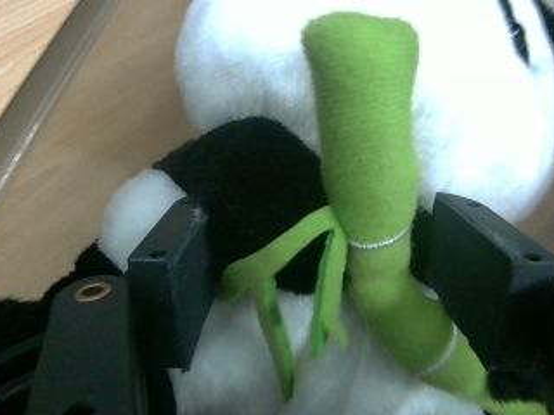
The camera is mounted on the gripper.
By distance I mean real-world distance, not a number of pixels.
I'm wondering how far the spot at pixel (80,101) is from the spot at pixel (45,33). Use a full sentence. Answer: A straight line from the spot at pixel (45,33) to the spot at pixel (80,101) would be 6.2 cm long.
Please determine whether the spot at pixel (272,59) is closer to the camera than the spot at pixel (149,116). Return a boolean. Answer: true
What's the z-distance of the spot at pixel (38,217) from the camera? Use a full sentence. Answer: The spot at pixel (38,217) appears at a camera distance of 21.2 cm.
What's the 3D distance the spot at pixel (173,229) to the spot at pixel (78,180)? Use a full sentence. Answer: A straight line from the spot at pixel (173,229) to the spot at pixel (78,180) would be 17.0 cm long.
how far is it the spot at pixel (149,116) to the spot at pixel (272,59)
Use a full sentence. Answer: The distance from the spot at pixel (149,116) to the spot at pixel (272,59) is 15.9 cm.
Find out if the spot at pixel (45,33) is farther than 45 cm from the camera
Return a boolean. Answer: false
